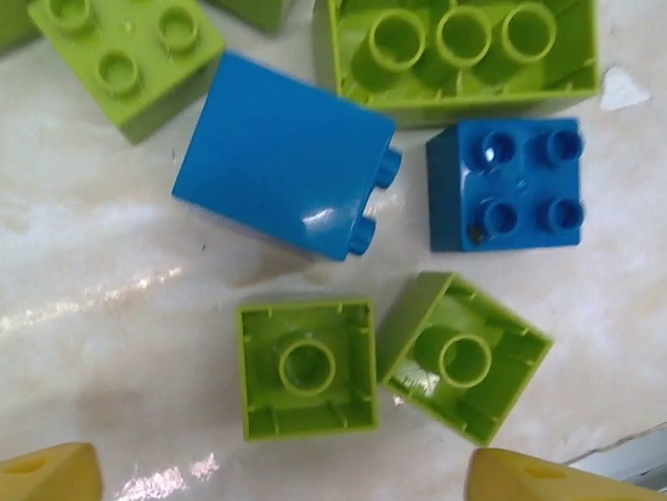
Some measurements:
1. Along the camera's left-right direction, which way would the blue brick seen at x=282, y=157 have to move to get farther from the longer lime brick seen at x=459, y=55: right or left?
Left.
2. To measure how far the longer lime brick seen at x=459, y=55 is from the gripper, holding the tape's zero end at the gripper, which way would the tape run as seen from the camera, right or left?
Right.
